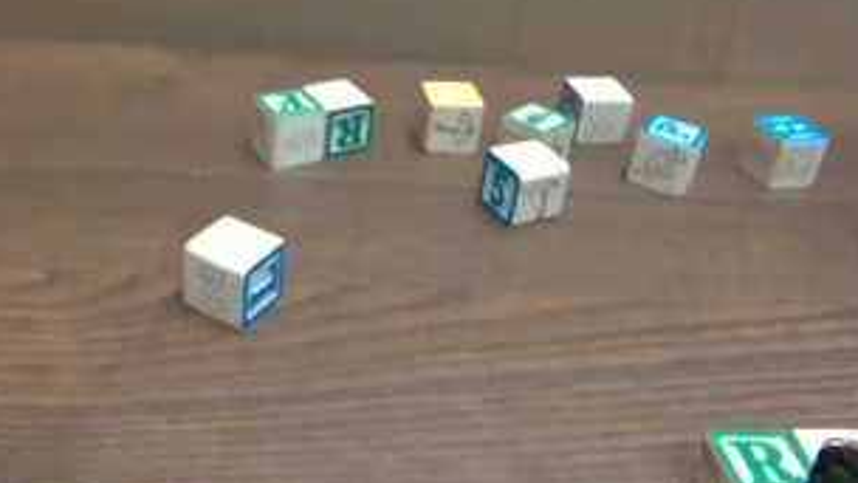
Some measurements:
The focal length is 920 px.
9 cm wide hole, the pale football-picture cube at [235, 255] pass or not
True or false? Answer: True
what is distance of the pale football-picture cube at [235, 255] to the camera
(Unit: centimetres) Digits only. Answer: 36.7
